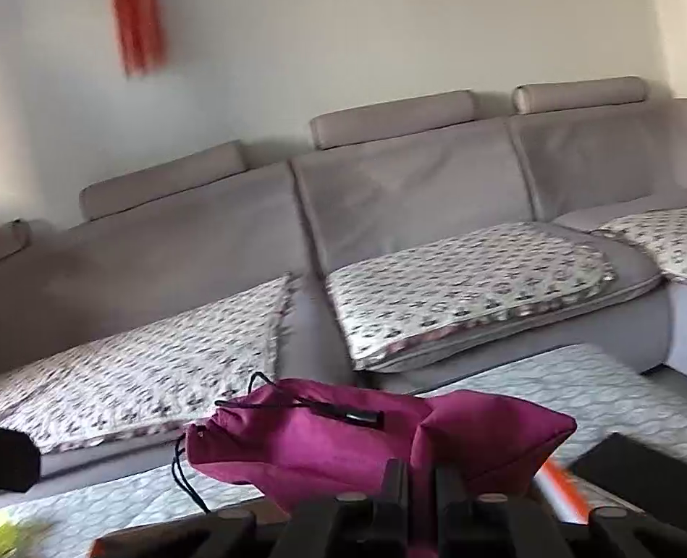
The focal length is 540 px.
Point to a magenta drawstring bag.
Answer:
(343, 442)

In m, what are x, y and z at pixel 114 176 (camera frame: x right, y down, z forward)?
(-0.567, -0.260, 1.230)

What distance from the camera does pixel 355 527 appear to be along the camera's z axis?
0.280 feet

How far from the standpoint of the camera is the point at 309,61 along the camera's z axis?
1.249 metres

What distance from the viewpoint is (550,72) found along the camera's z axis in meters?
1.329

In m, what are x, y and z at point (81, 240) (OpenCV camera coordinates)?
(-0.632, -0.108, 1.189)

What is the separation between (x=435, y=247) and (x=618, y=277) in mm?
429

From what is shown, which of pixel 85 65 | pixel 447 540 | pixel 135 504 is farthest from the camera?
pixel 85 65

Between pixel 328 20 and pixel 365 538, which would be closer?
pixel 365 538

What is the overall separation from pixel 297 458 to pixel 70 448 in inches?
27.31

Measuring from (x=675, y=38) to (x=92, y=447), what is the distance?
1756mm

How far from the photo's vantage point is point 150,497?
0.387m

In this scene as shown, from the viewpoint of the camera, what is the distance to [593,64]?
1339 mm

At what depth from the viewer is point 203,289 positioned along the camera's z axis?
1219mm

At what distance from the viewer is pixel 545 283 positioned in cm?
77.4

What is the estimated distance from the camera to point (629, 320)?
30.89 inches

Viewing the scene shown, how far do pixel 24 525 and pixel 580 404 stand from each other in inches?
18.89

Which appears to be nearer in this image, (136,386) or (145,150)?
(136,386)
